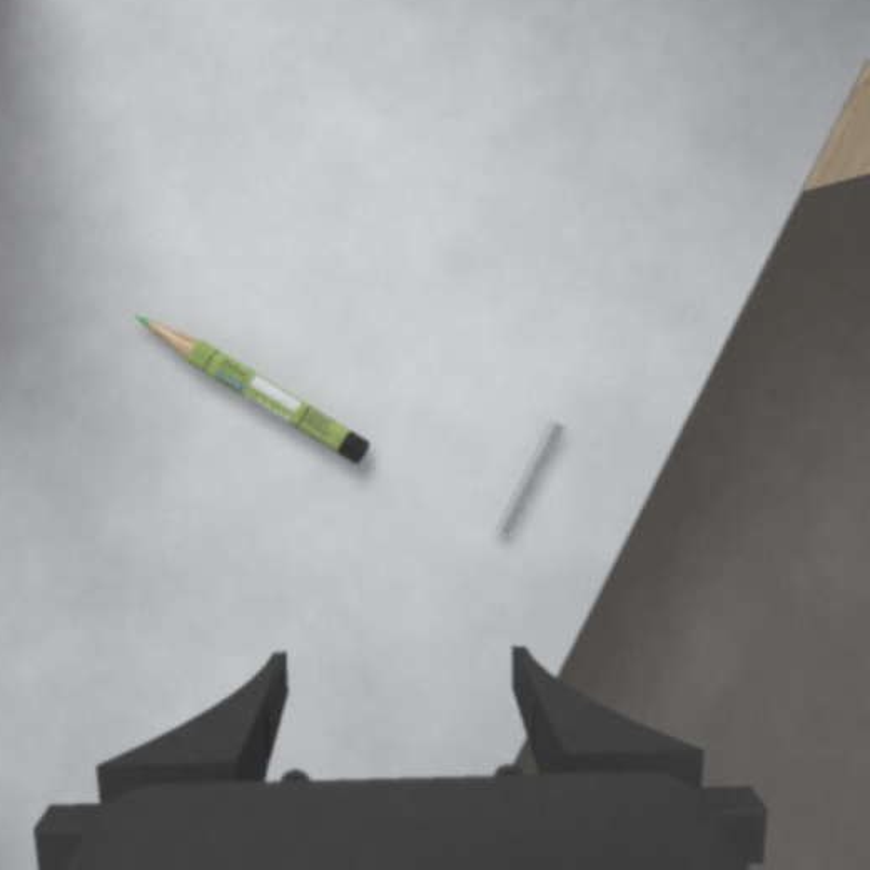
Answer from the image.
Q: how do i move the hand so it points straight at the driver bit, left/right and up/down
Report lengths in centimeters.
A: 4.8 to the right, 2.4 up
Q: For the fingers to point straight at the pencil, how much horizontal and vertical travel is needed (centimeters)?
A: 4.6 to the left, 5.6 up
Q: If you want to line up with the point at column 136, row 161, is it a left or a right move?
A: left
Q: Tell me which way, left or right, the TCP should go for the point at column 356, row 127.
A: left
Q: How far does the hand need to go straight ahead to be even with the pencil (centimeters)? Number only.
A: 7.7
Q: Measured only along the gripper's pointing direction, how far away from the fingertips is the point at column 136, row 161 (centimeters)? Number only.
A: 8.6
